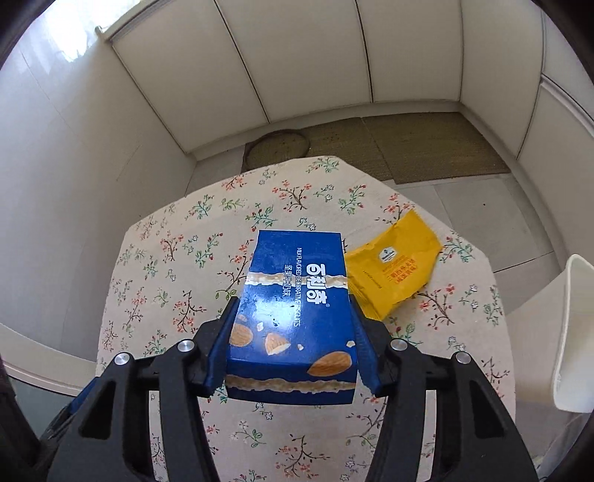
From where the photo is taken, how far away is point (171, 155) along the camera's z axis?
78.3 cm

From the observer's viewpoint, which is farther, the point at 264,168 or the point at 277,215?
the point at 264,168

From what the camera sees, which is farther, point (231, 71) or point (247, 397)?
point (231, 71)

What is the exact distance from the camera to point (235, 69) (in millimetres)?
577

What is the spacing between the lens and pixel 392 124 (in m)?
0.729

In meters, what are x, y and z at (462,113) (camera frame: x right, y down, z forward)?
(0.740, -0.575, 0.661)

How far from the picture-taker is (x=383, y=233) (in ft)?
0.759

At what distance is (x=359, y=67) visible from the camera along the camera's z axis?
57.5 centimetres

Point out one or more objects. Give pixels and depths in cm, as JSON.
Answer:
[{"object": "blue biscuit box", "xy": [297, 307], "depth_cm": 10.6}]

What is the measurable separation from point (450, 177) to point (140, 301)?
2.682 feet

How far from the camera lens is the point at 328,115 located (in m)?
0.781

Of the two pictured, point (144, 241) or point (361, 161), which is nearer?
point (144, 241)

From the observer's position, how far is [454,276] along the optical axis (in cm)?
19.9

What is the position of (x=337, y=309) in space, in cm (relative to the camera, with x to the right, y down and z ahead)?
(2.1, 3.1, 10.5)

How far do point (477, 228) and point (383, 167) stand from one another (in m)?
0.338

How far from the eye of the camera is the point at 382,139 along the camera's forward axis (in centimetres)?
70.1

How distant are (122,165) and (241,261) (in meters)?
0.597

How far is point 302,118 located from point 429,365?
2.969 ft
